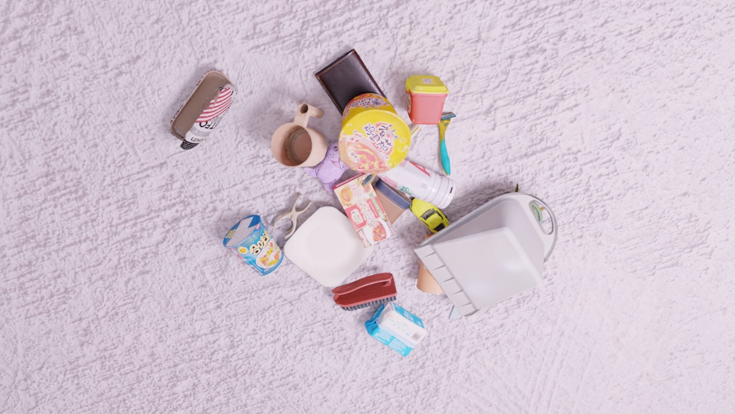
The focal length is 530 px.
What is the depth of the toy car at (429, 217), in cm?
116.2
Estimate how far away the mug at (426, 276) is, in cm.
118.8
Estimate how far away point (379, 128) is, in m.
0.974
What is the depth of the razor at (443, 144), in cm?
110.3
